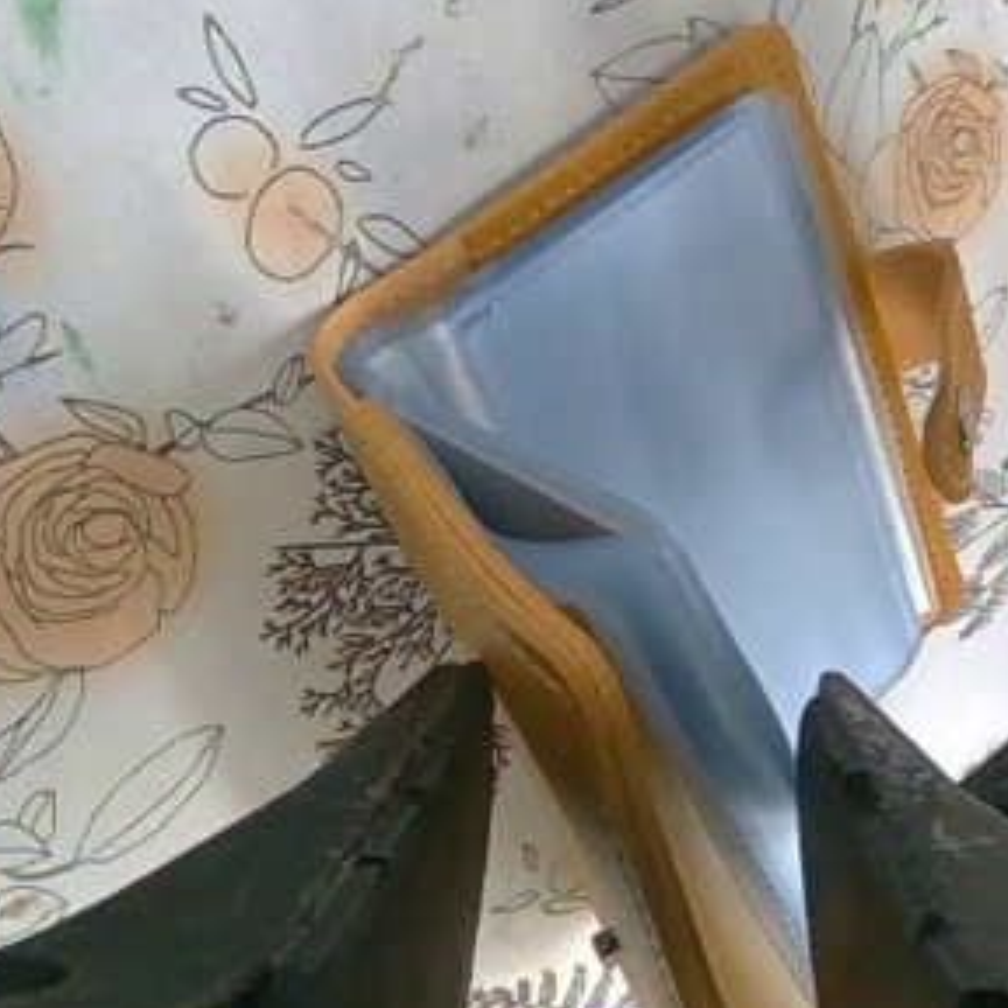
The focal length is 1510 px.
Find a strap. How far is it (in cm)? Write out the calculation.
Location: (915, 271)
Endpoints: (905, 246), (971, 457)
Apparent size = √((971 − 905)² + (457 − 246)²) = 221 px
True size ≈ 3.2 cm
Distance from the camera = focal length × true size ÷ apparent size = 1510 × 3.2 ÷ 221 = 21.9 cm
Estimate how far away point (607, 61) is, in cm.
18.9
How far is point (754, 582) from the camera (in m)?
0.215
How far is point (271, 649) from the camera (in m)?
0.177
